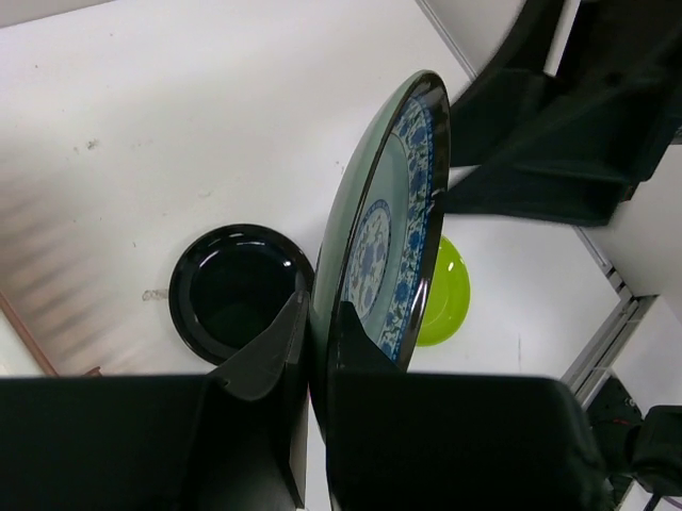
Q1. how far apart pixel (191, 334) and pixel (181, 68)
[m]
A1. Roughly 0.305 m in a straight line.

Q2. how far apart pixel (375, 218) and pixel (351, 119)
[m]
A2. Roughly 0.411 m in a straight line.

Q3. how far apart pixel (167, 109) and pixel (127, 111)
[m]
A3. Roughly 0.041 m in a straight line.

Q4. In this picture, how far from the camera is pixel (375, 218)? [m]
A4. It's roughly 0.171 m from the lens.

Q5. Camera distance of pixel (351, 119)? [m]
A5. Looks like 0.546 m.

Q6. What is the depth separation between pixel (604, 209) and pixel (167, 109), the farther of the two? [m]
A6. Roughly 0.268 m.

Q7. Is pixel (191, 334) out past 0.3 m from the camera?
A7. Yes.

Q8. Taking 0.2 m as the threshold, is pixel (181, 68) beyond it from the camera?
A8. Yes.

